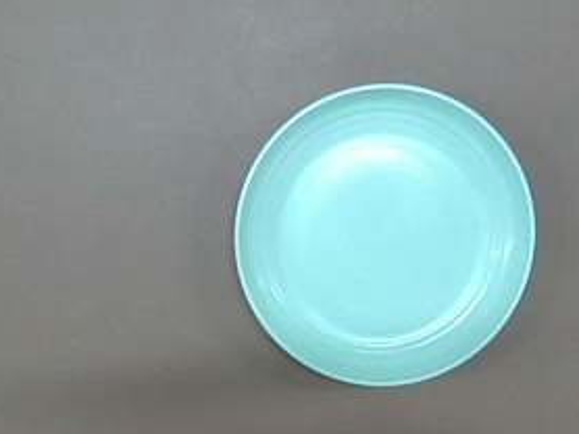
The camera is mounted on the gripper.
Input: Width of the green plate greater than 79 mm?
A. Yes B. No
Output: A
